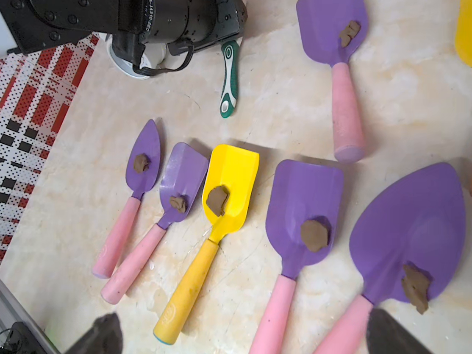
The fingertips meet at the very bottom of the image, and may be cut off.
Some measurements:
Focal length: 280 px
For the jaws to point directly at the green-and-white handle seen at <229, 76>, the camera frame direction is up.
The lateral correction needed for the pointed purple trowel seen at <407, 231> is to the right.
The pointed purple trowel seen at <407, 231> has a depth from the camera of 0.224 m.
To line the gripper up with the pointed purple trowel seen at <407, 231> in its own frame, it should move 0.130 m to the right and 0.051 m down.
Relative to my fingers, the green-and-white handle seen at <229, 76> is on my left.
